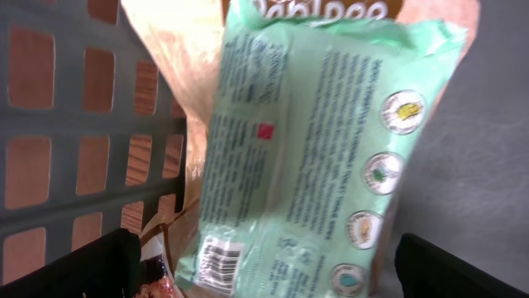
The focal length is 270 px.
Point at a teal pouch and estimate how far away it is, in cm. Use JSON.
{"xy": [331, 85], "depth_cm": 8.6}
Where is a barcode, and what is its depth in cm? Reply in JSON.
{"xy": [221, 252], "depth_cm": 10.3}
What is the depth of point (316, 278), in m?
0.09
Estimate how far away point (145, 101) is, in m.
0.13
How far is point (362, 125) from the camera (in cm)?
8.3
